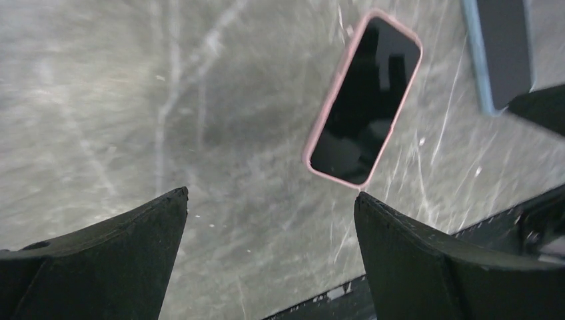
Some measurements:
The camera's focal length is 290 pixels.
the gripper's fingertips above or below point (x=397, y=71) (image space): below
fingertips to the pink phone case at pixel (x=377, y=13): 205 mm
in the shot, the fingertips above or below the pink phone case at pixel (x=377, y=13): below
